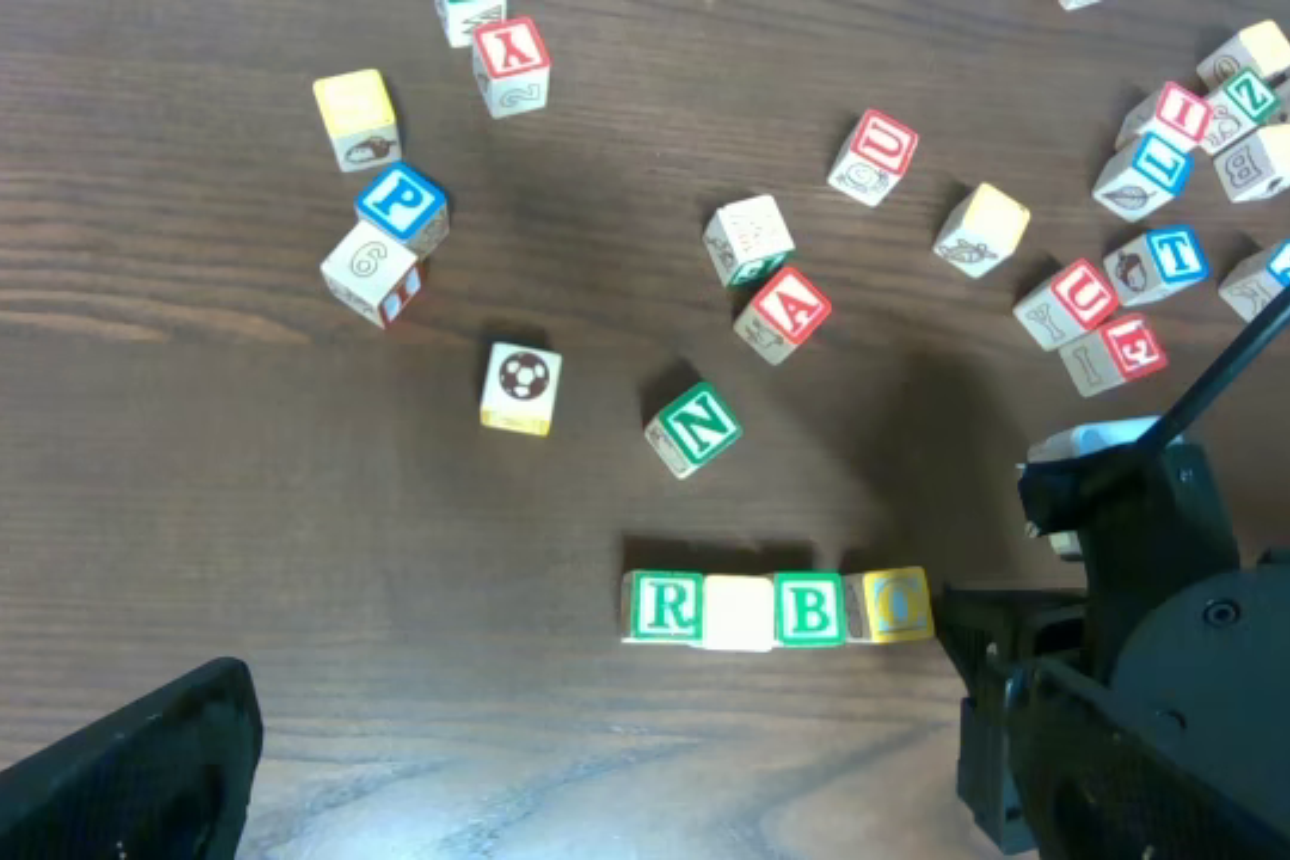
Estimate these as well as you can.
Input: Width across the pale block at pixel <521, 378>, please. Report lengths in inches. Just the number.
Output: 1.1
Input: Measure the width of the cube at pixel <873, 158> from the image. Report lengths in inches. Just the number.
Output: 1.3
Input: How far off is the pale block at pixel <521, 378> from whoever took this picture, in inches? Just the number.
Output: 12.9
